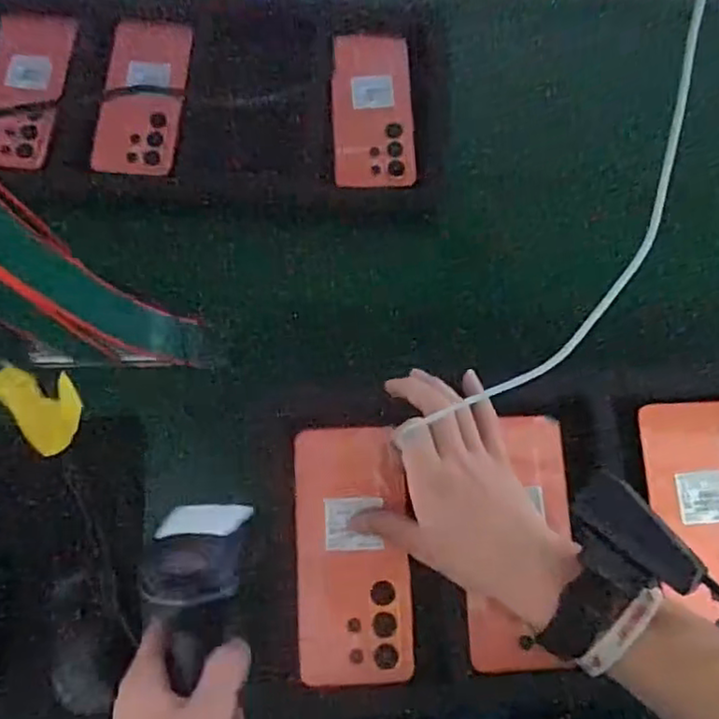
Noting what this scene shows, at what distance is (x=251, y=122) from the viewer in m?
0.639

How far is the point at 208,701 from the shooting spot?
0.360m

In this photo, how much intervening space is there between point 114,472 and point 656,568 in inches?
16.91

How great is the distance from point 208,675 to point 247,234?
0.382 metres

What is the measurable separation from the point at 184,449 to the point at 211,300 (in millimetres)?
135

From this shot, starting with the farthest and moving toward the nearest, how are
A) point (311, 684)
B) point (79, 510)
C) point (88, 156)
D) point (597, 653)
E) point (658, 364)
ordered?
point (88, 156) > point (79, 510) > point (658, 364) > point (311, 684) > point (597, 653)

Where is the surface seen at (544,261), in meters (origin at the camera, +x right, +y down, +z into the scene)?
(0.159, -0.084, 0.565)

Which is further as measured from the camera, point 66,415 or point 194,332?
point 194,332

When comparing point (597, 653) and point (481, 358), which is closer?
point (597, 653)

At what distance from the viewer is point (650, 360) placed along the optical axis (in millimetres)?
479

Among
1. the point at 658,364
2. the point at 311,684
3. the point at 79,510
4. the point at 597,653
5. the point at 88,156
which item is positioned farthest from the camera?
the point at 88,156

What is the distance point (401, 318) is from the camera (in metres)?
0.605

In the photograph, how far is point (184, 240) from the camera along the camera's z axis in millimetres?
599

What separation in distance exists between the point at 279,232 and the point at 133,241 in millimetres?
131

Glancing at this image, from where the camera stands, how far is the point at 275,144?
2.089 feet

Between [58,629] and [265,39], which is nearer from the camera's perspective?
[58,629]

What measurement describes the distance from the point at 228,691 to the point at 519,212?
0.433 metres

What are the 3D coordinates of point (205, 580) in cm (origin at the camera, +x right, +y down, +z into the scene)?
(-8.9, 12.8, 38.1)

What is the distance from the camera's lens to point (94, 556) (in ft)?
1.797

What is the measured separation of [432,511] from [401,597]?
0.081m

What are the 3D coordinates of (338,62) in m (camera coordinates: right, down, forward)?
(-0.021, -0.292, 0.648)

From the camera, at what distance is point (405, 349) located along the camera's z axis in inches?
23.74

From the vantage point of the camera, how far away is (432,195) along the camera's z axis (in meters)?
0.615
